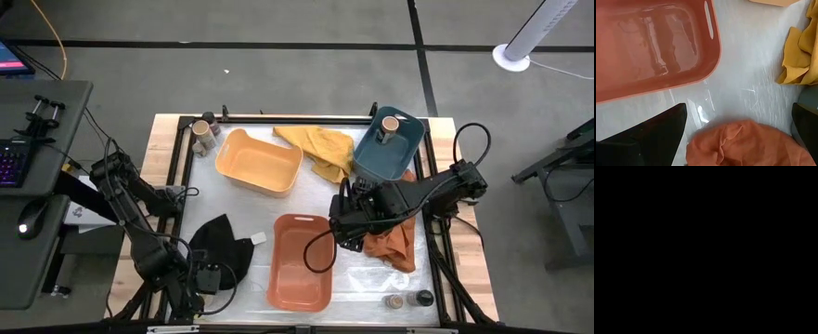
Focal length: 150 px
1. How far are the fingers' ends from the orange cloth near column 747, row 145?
Close to 25.4 centimeters.
